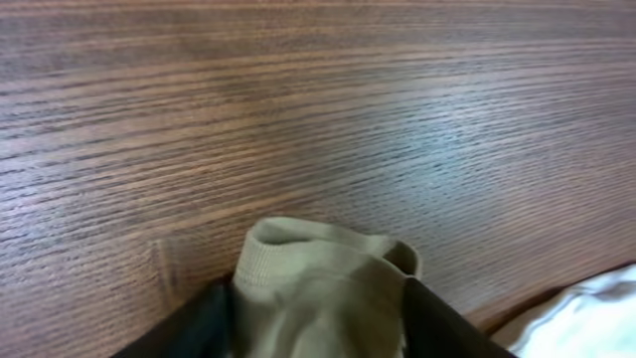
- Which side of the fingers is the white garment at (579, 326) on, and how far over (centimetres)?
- 14.0 cm to the right
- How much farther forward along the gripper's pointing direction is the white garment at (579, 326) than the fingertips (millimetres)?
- 48 mm
